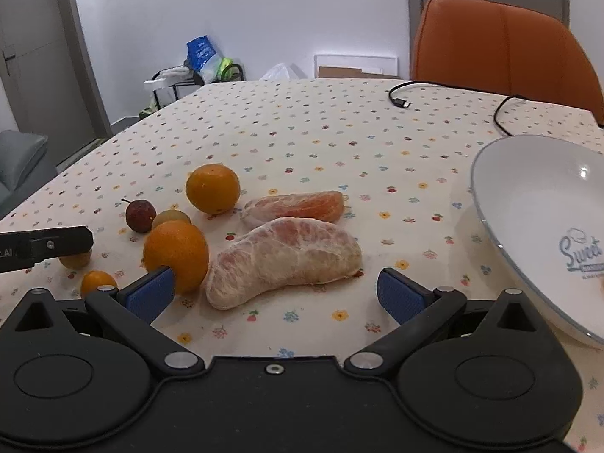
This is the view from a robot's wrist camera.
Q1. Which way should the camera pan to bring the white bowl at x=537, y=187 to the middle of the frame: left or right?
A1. Right.

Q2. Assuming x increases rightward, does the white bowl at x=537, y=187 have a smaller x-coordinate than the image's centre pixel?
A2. No.

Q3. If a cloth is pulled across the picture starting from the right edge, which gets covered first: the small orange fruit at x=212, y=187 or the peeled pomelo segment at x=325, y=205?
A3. The peeled pomelo segment.

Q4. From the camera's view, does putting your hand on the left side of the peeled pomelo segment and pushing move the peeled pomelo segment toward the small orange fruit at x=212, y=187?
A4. No.

